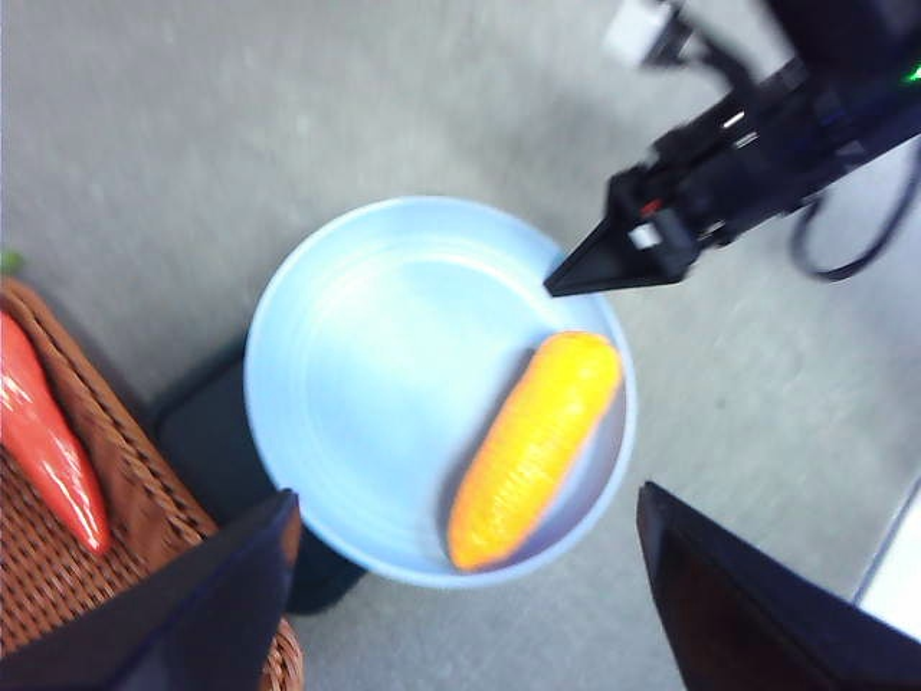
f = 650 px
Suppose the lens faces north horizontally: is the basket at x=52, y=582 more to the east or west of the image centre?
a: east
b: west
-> b: west
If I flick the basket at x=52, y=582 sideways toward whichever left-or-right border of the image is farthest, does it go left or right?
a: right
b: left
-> a: right
